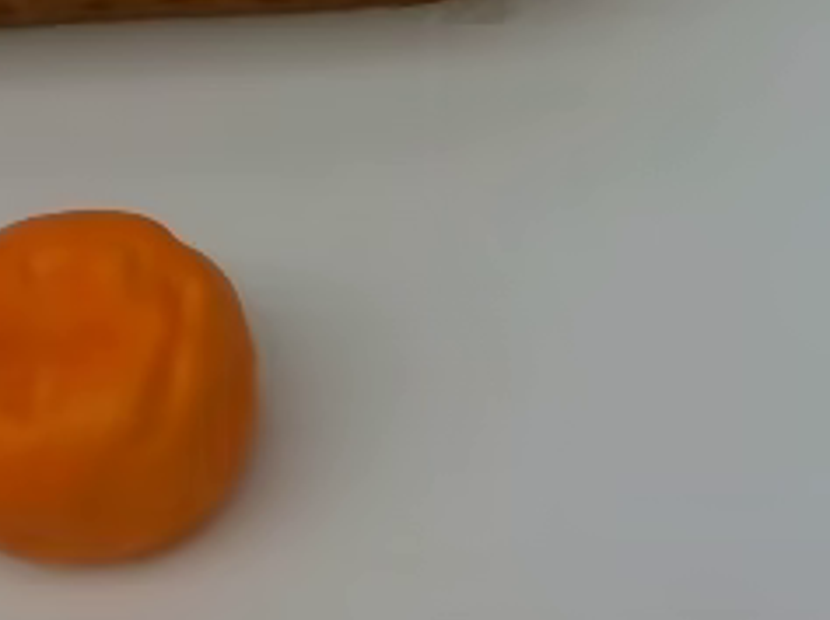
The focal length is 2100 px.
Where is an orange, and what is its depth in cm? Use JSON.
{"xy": [75, 369], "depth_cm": 42.6}
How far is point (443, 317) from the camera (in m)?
0.490
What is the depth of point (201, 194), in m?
0.520
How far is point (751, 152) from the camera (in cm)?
52.0
